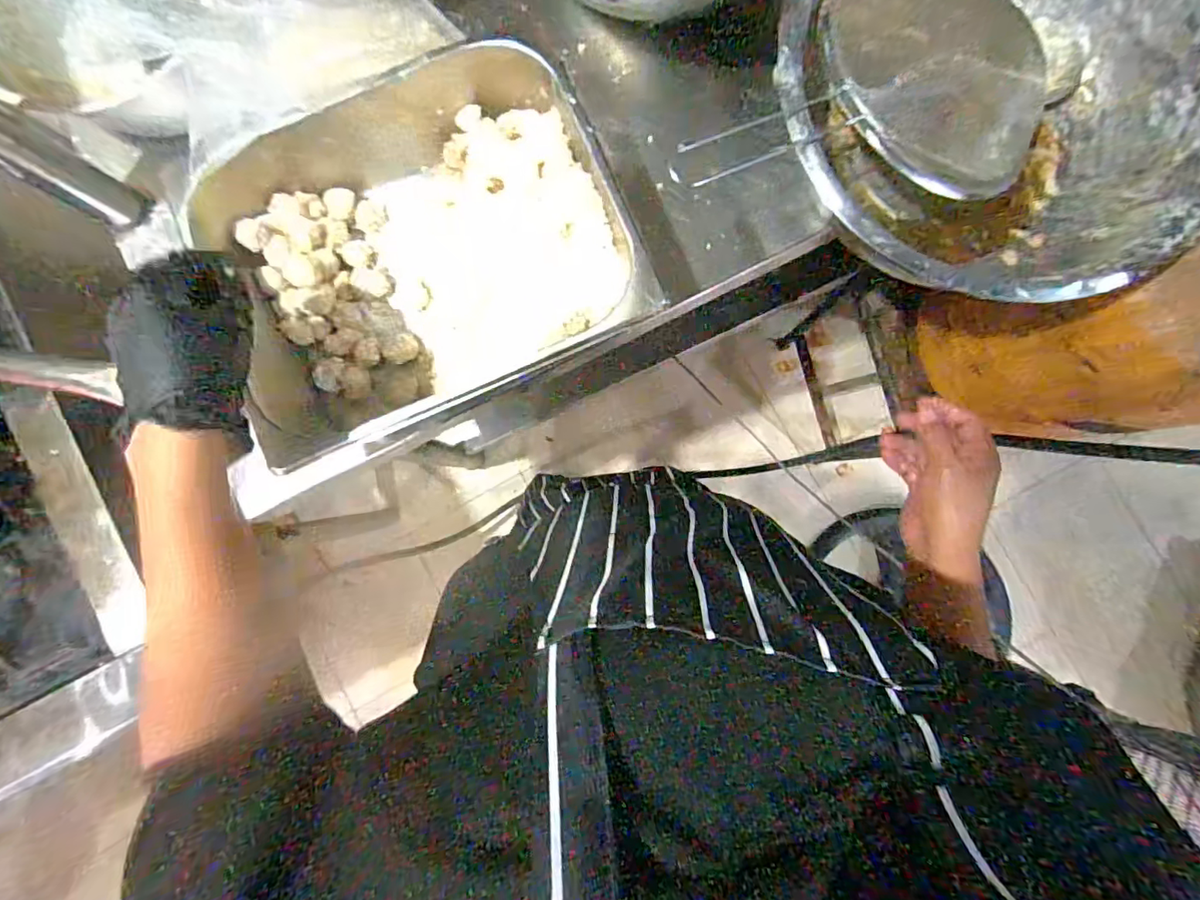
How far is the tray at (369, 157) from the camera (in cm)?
46.3
